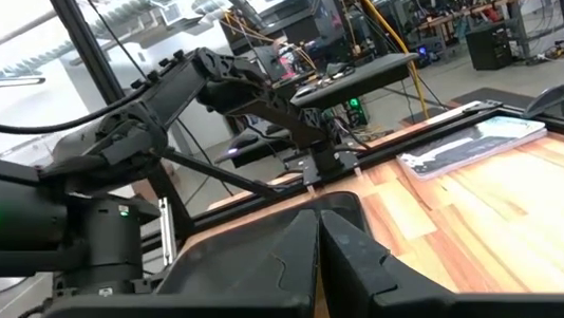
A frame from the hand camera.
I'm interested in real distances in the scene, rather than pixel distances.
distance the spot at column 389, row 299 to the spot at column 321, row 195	576 mm
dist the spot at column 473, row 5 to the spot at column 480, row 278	5428 mm
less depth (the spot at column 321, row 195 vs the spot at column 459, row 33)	the spot at column 321, row 195
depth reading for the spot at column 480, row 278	328 mm
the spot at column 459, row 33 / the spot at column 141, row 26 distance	4512 mm
